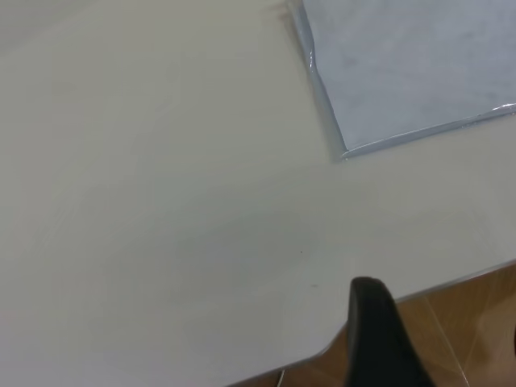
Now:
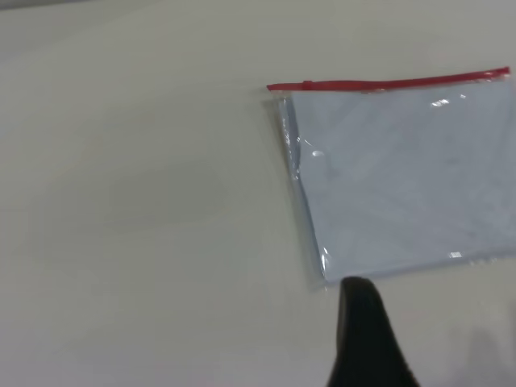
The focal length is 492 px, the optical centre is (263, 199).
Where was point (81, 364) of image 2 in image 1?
[138, 242]
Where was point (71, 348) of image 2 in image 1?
[128, 231]
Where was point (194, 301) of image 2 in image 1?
[228, 184]
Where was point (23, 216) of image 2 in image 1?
[79, 137]
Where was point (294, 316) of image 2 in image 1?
[319, 186]
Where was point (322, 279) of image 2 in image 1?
[344, 151]
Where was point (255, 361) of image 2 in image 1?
[286, 225]
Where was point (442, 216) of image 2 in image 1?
[455, 83]
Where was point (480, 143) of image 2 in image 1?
[488, 15]
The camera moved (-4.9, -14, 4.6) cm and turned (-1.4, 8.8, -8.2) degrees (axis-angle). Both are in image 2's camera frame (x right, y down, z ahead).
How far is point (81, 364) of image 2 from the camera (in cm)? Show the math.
In image 1: (138, 242)
Lens distortion: small
Corrected for the turn = (138, 242) rotated by (1.4, -8.8, 8.2) degrees = (50, 207)
Parallax in y = 207 - 364 = -157 px
Pixels from centre = 207 - 199 = 8 px
Depth = (focal length * move down - pixels from centre * move ahead) / parallax = (492 * (-14) - 8 * 4.6) / (-157) = (-6888 - 36.8) / (-157) = -6924.8 / (-157) = 44.1 cm
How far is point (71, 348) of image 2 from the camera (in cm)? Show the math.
In image 1: (128, 231)
Lens distortion: small
Corrected for the turn = (128, 231) rotated by (1.4, -8.8, 8.2) degrees = (40, 194)
Parallax in y = 194 - 348 = -154 px
Pixels from centre = 194 - 199 = -5 px
Depth = (focal length * move down - pixels from centre * move ahead) / parallax = (492 * (-14) - (-5) * 4.6) / (-154) = (-6888 - (-23)) / (-154) = -6865 / (-154) = 44.6 cm
